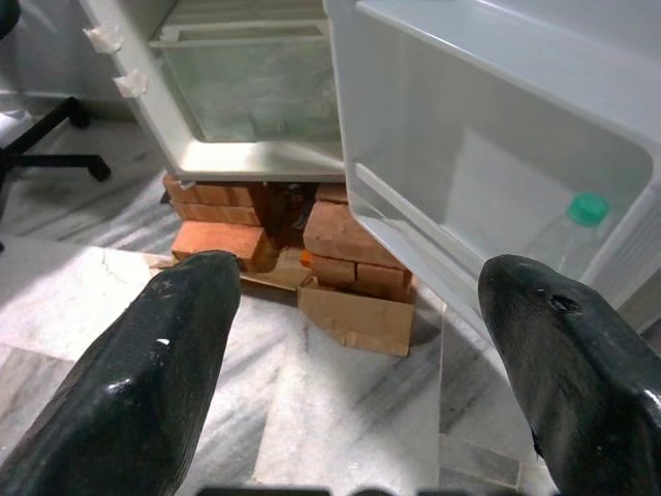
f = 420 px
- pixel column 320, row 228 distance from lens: 793 mm
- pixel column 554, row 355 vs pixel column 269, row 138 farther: pixel column 269, row 138
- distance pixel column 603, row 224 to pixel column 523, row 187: 98 mm
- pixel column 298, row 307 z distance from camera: 858 mm
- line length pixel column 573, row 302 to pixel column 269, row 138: 854 mm
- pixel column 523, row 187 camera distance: 428 mm
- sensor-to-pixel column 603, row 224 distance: 345 mm
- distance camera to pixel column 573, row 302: 70 mm
